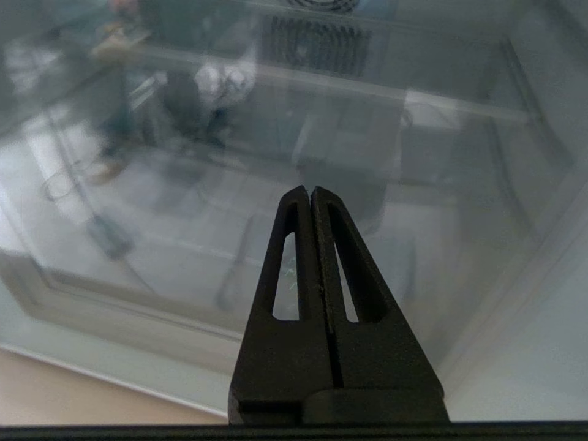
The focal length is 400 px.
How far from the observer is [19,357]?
1.009 feet

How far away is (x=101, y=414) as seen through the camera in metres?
0.28

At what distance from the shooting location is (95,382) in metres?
0.30

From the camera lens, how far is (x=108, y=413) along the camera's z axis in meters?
0.28
